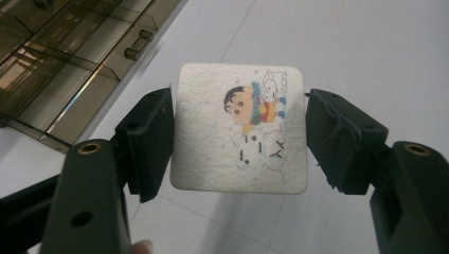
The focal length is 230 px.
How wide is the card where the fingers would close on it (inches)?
About 2.2 inches
